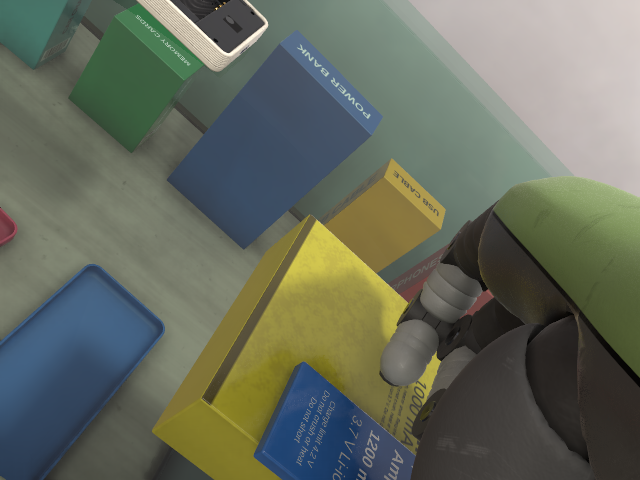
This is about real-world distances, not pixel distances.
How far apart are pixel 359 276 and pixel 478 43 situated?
386mm

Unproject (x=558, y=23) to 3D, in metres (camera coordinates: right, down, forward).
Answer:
(0.200, -0.181, 0.511)

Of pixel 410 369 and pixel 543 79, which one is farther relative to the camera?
pixel 543 79

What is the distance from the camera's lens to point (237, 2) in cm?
30.6

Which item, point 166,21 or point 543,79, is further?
point 543,79

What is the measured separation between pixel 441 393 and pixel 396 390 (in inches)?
2.07

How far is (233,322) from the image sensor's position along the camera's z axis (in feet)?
0.642

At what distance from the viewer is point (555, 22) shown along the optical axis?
51.1 centimetres

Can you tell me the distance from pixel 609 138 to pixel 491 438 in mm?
538

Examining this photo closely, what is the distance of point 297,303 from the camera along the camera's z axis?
20.0 cm

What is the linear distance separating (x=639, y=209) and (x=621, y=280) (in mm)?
25

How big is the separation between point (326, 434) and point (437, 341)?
1.70 inches

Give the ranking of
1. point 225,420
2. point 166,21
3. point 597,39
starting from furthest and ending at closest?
point 597,39 > point 166,21 > point 225,420

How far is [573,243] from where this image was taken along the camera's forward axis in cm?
9.5

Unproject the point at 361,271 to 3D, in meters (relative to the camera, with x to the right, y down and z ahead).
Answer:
(0.016, 0.012, 0.229)

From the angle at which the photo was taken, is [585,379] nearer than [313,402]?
Yes

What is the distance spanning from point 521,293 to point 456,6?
478mm

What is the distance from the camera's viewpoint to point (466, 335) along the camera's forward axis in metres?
0.171

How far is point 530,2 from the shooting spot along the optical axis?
1.667ft

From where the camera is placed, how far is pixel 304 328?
0.196 meters

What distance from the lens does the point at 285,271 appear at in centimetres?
20.4

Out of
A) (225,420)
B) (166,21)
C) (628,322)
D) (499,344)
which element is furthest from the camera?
(166,21)

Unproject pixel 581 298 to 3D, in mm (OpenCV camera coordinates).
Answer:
(36, 8, 85)
